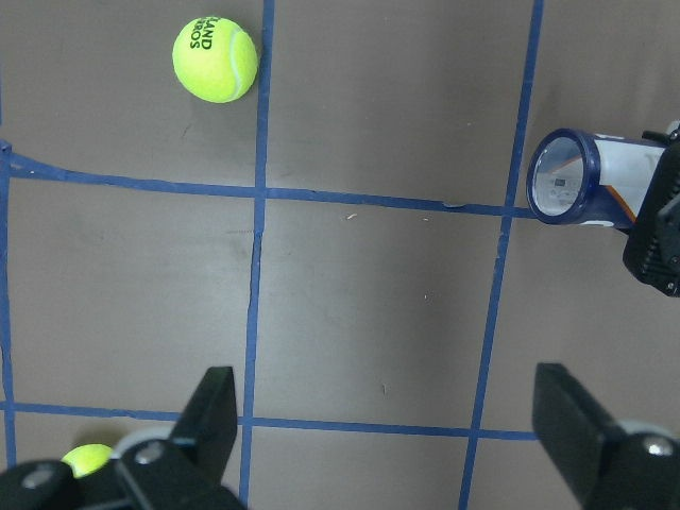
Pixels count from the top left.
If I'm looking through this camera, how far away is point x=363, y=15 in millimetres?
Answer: 440mm
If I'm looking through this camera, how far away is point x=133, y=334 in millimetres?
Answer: 490mm
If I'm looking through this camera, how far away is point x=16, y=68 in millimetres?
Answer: 435mm
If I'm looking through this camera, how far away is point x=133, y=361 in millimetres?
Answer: 496mm
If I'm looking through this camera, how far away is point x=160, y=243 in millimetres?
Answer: 473mm
